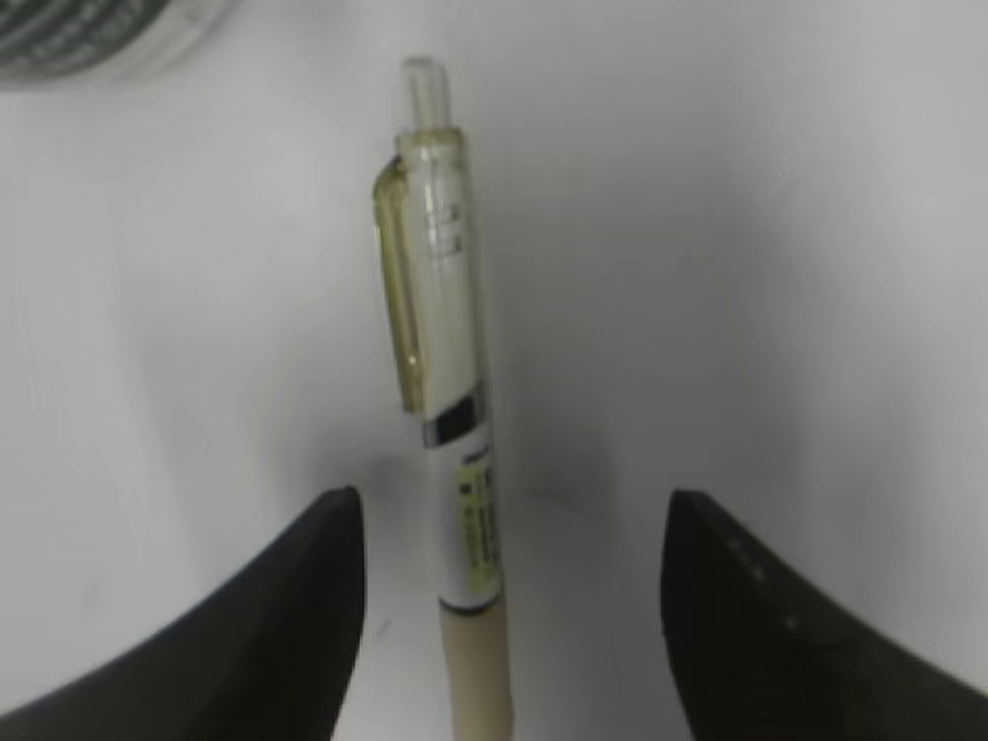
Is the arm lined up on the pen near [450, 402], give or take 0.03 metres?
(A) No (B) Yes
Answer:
B
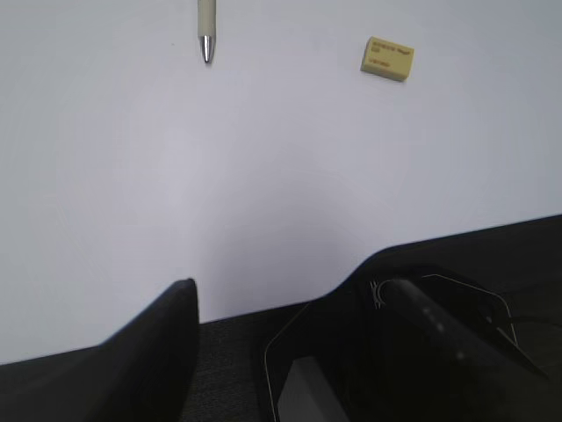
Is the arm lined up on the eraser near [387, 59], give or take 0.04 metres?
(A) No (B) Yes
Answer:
A
